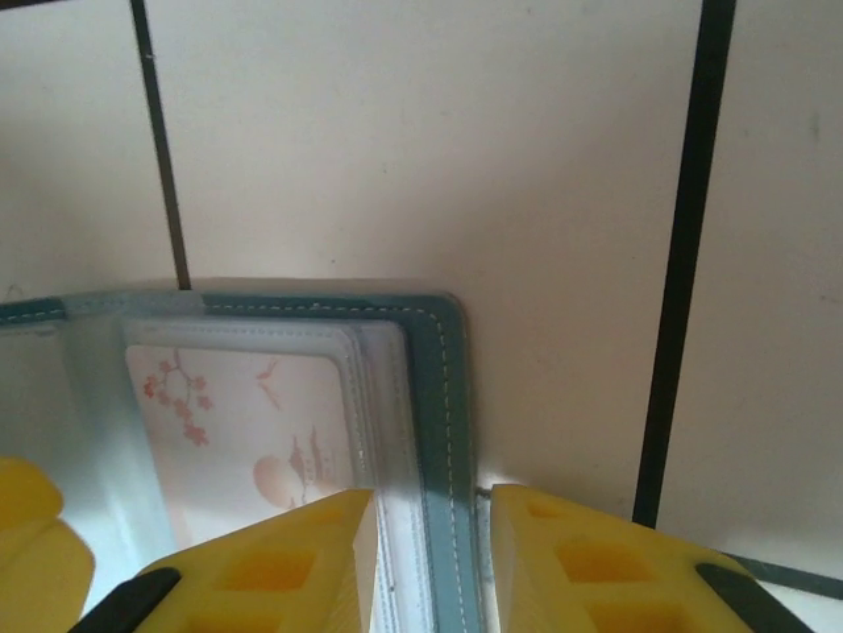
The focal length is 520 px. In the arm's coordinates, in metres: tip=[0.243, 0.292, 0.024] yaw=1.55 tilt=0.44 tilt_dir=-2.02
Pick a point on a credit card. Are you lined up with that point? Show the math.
Credit card: at (252, 422)
Where the gripper would land: (453, 481)
Gap right in the image ≈ -0.041 m
Gap up in the image ≈ 0.009 m
Image right, in the arm's axes = (cos(yaw), sin(yaw)) = (cos(1.55), sin(1.55)) = (0.021, 1.000)
Image up, in the arm's axes = (-sin(yaw), cos(yaw)) = (-1.000, 0.021)
Move = gap right × image right + gap up × image up = -0.041 × (0.021, 1.000) + 0.009 × (-1.000, 0.021) = (-0.010, -0.041) m
New position = tip + move = (0.243, 0.292) + (-0.010, -0.041) = (0.233, 0.251) m
Length of the move = √((-0.010)² + (-0.041)²) = 0.042 m
Lined up (within 0.02 m)? 0.042 ≥ 0.02, so no
